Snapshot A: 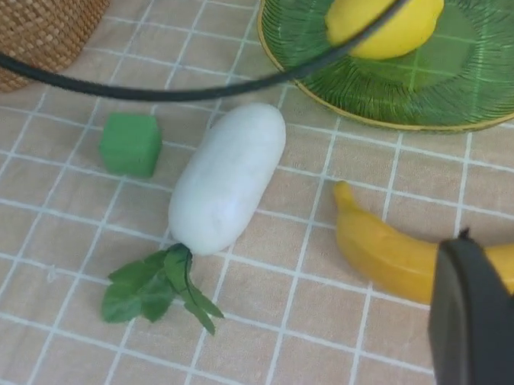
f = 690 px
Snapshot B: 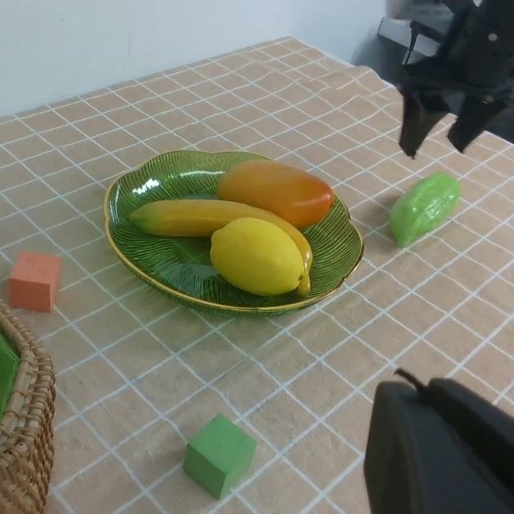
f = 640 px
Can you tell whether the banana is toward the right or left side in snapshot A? Right
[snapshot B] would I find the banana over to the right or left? Left
